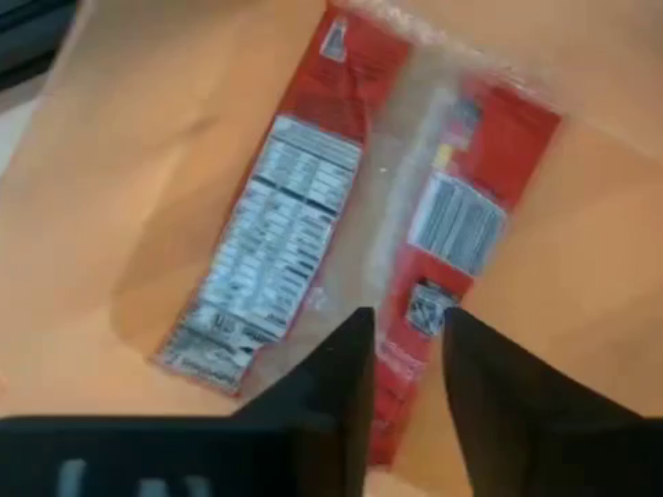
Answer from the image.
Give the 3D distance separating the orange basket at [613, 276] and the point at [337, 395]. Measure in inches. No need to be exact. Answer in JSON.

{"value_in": 6}

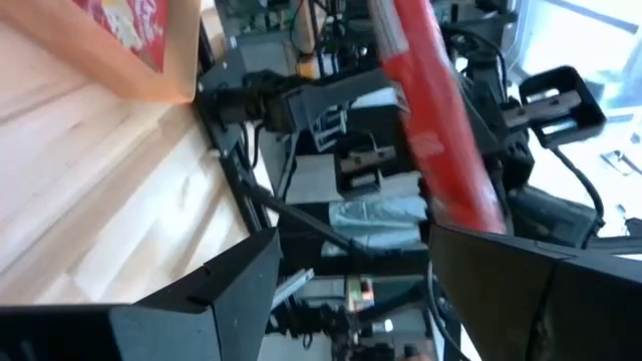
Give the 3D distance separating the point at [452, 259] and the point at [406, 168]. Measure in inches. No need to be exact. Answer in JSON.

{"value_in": 7}

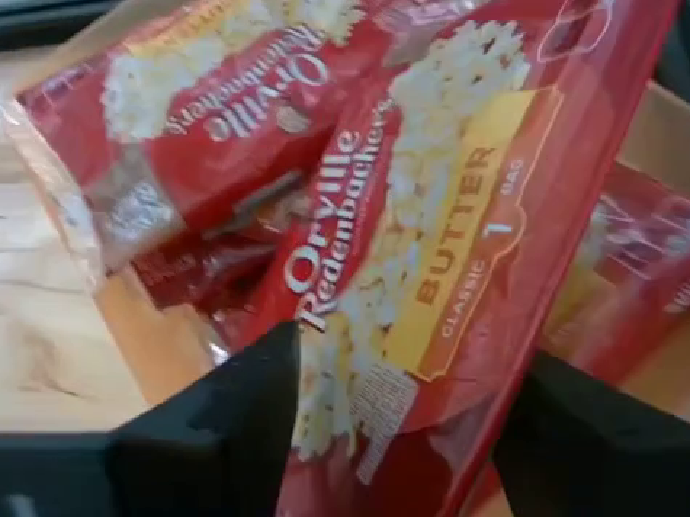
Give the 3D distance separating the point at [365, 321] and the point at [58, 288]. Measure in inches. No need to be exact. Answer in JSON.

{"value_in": 8}

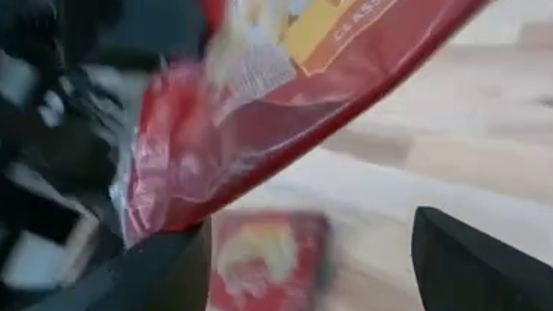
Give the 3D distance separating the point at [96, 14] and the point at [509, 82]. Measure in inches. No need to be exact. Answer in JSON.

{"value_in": 13}

